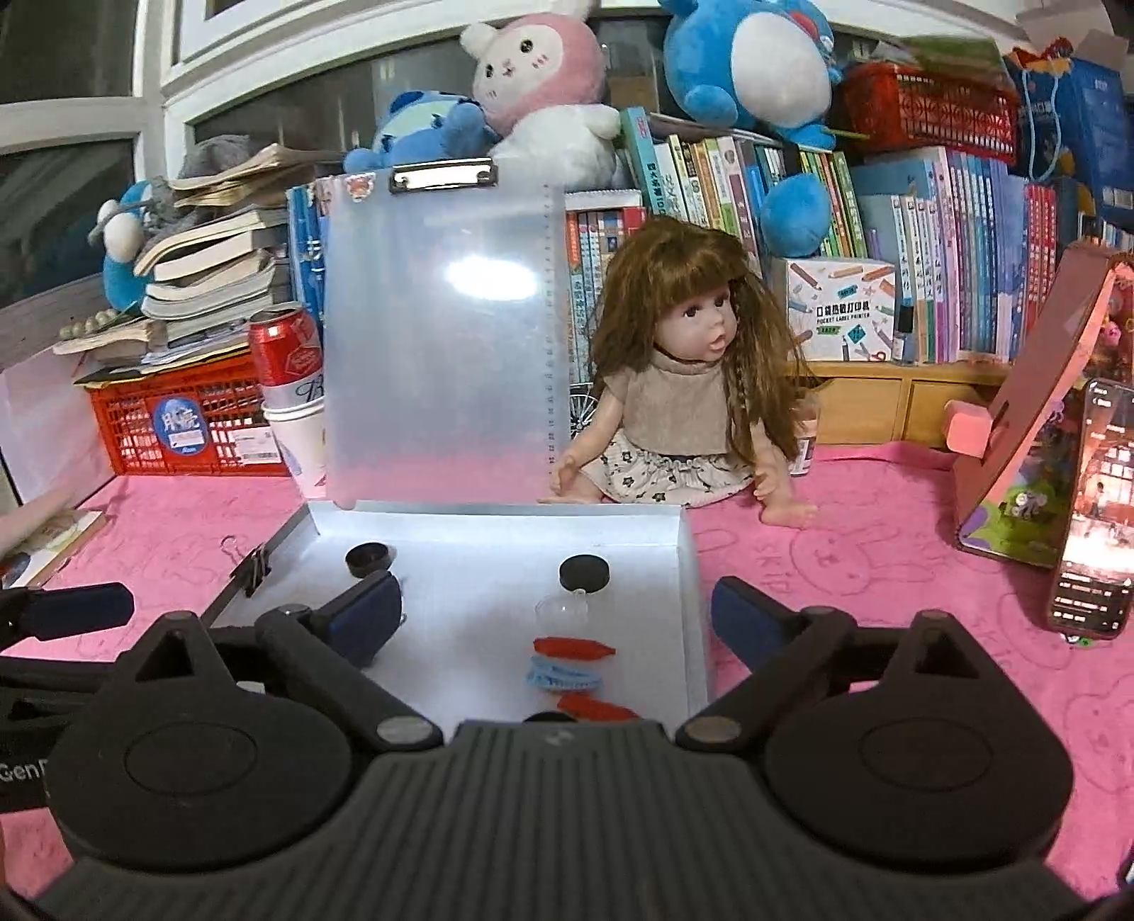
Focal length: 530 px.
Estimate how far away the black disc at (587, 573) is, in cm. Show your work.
True span ≈ 3.3 cm
Opposite edges: (559, 573), (609, 573)
Span in the image = 609 − 559 = 50 px
Depth = focal length × true span ÷ span in the image = 530 × 3.3 ÷ 50 = 35.0 cm
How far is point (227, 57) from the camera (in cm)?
51.4
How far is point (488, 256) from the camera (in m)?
0.445
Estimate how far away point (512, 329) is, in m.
0.449
